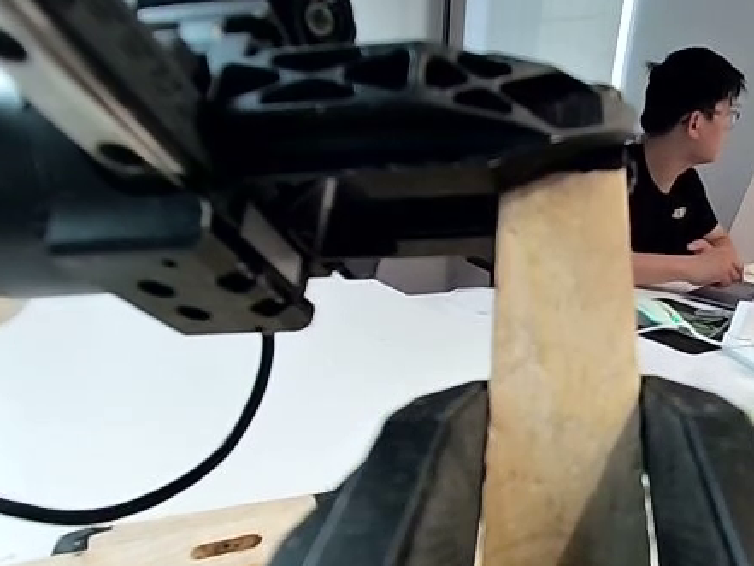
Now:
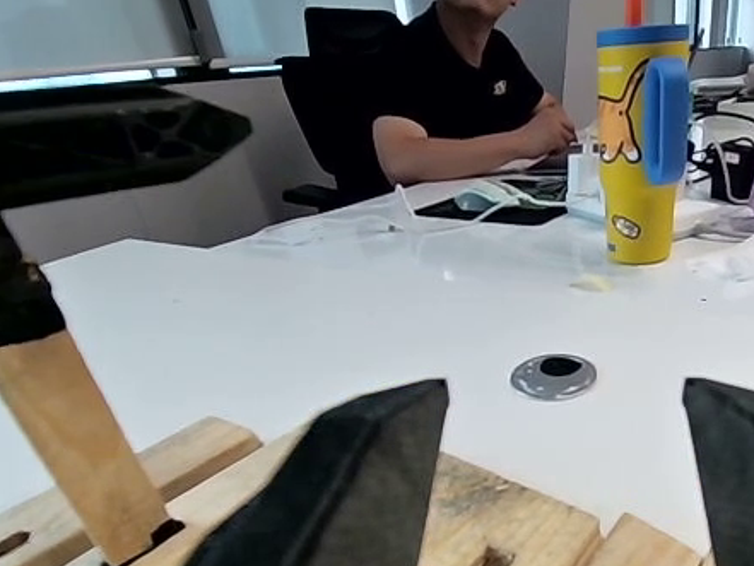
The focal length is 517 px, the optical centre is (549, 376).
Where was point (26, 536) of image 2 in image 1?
[258, 540]
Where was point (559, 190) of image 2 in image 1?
[717, 324]
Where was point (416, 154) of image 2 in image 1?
hidden
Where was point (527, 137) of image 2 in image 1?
[696, 265]
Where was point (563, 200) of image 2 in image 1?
[721, 338]
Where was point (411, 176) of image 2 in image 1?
hidden
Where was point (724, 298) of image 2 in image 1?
out of view
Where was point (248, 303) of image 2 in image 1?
[433, 359]
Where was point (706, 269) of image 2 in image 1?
out of view
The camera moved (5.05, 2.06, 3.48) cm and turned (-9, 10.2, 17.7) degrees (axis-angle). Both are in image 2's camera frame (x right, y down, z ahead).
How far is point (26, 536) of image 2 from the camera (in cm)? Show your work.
In image 1: (258, 540)
Lens distortion: small
Without the rotation = (258, 540) rotated by (9, -10.2, -17.7) degrees = (202, 567)
Parallax in x = 202 − 26 = 176 px
Pixels from centre = 202 − 549 = -347 px
Depth = (focal length × move right − pixels from centre × move ahead) / parallax = (517 × 5.05 − (-347) × 3.48) / 176 = (2610.85 − (-1207.56)) / 176 = 3818.41 / 176 = 21.7 cm
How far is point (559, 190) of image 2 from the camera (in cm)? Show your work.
In image 1: (717, 324)
Lens distortion: small
Without the rotation = (717, 324) rotated by (9, -10.2, -17.7) degrees = (589, 209)
Parallax in x = 589 − 559 = 30 px
Pixels from centre = 589 − 549 = 40 px
Depth = (focal length × move right − pixels from centre × move ahead) / parallax = (517 × 5.05 − 40 × 3.48) / 30 = (2610.85 − 139.2) / 30 = 2471.65 / 30 = 82.4 cm
